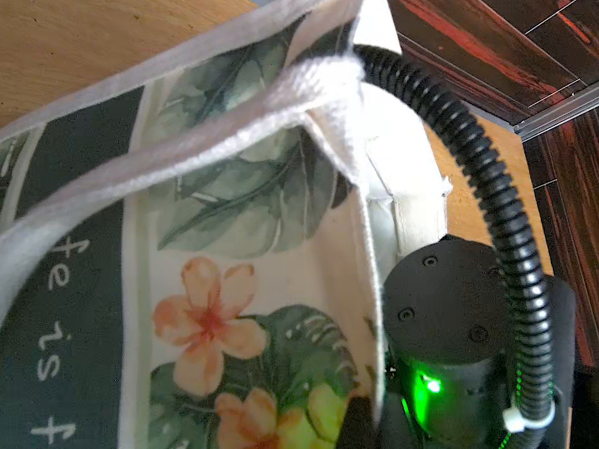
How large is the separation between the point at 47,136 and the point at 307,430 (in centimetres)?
19.0

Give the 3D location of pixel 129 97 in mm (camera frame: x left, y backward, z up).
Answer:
(72, -175, 52)

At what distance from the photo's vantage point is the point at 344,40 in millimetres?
96

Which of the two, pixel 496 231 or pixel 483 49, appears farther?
pixel 483 49

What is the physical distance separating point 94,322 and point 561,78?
808 millimetres

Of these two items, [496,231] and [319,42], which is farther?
[319,42]

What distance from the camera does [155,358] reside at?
0.131 m

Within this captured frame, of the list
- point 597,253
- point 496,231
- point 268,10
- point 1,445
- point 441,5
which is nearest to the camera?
point 496,231

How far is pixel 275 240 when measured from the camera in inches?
4.48

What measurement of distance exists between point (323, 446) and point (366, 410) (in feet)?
0.049

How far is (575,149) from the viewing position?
2.221 ft

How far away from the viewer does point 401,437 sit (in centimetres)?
7.8

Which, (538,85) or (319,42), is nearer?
(319,42)

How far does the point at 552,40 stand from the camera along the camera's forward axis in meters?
0.537

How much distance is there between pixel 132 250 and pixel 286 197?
0.213 ft

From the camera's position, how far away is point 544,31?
51.7 cm

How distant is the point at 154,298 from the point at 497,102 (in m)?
0.783

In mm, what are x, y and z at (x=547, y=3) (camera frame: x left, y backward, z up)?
(-361, -469, 304)

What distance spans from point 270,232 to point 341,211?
27 mm

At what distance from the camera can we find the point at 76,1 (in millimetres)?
357

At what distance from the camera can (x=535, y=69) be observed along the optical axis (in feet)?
1.987

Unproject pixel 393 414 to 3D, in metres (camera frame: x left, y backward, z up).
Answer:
(-0.022, -0.084, -0.041)

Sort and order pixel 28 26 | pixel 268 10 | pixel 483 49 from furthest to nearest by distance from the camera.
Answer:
1. pixel 483 49
2. pixel 28 26
3. pixel 268 10
